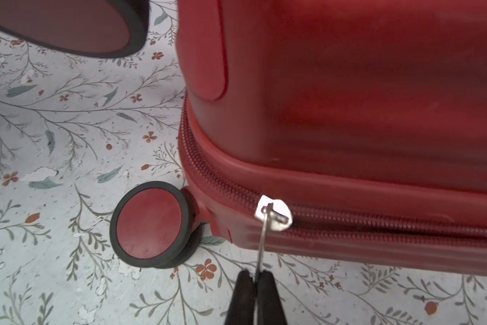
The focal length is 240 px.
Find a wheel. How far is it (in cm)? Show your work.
Location: (154, 240)
Edges: (113, 247), (189, 209)
Size in the image = sqrt((189 - 113)^2 + (247 - 209)^2) = 85 px
Physical size ≈ 6.1 cm
Depth = focal length * physical size / size in the image = 240 * 6.1 / 85 = 17.2 cm
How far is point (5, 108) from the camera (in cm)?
28.9
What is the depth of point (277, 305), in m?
0.075
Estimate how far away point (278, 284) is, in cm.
19.3
